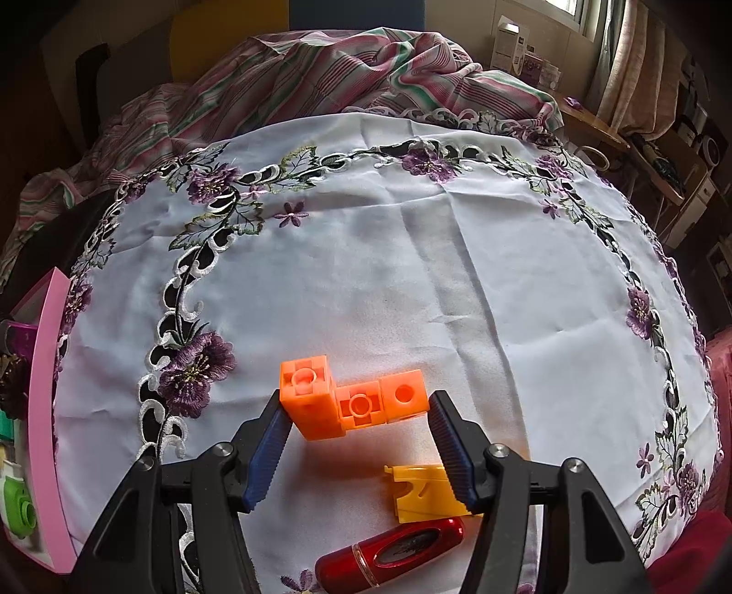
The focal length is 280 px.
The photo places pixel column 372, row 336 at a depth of 166 mm.
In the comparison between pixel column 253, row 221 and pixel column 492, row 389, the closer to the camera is pixel column 492, row 389.
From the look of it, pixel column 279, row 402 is 102 mm from the camera.
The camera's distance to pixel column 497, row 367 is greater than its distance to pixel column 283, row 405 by 52 mm.
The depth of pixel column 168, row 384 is 147 mm.
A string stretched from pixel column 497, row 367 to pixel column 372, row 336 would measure 79 mm.
